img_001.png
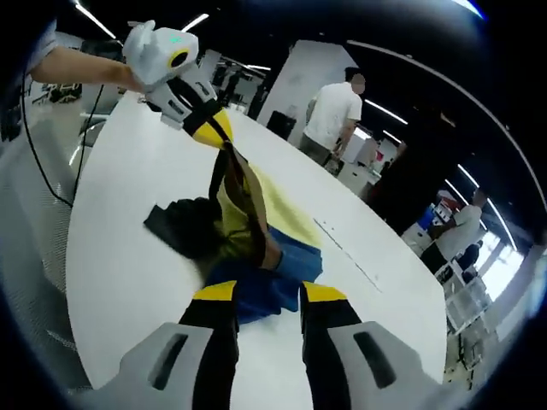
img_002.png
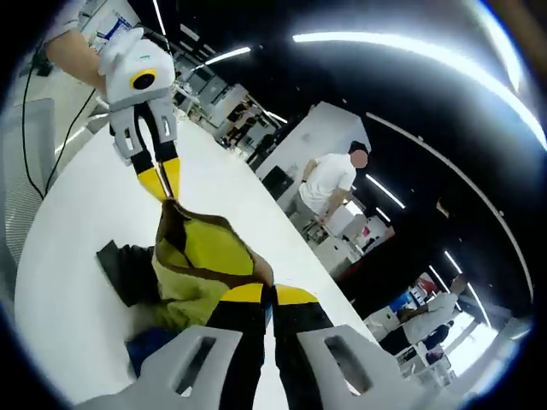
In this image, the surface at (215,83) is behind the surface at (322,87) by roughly 1931 mm.
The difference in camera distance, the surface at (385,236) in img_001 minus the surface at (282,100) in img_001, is -2090 mm.
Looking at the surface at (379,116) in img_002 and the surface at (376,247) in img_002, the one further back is the surface at (379,116) in img_002.
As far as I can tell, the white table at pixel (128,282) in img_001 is 162 mm from the camera.
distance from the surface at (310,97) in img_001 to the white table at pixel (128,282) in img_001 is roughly 3014 mm
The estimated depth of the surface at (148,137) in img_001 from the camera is 469 mm.
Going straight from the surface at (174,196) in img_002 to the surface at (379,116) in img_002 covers 3141 mm.
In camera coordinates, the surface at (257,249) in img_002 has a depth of 616 mm.
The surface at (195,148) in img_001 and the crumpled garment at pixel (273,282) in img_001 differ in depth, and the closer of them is the crumpled garment at pixel (273,282) in img_001.
